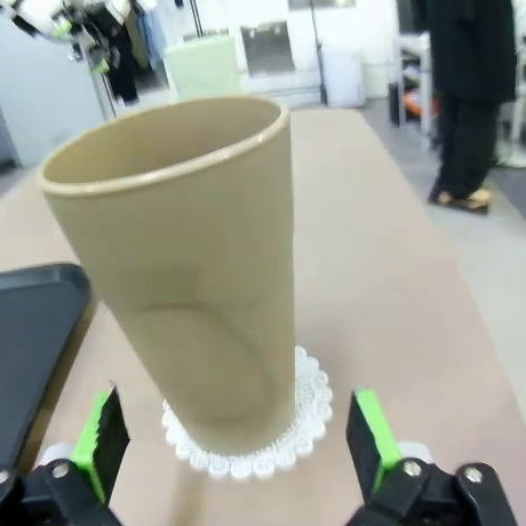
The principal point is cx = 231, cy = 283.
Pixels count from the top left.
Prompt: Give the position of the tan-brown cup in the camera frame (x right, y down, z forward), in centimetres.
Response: (-1.6, -2.1, 9.9)

